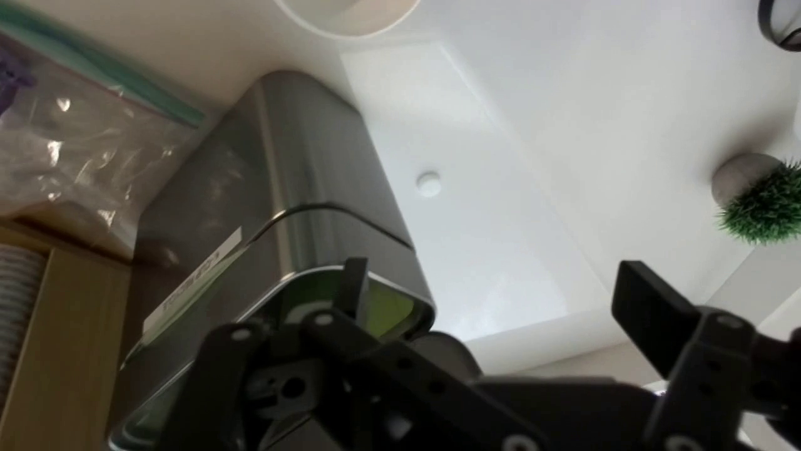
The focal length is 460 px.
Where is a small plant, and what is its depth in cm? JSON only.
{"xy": [760, 217], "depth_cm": 58.1}
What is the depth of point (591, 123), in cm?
52.4
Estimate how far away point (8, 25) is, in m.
0.300
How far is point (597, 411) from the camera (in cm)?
8.7
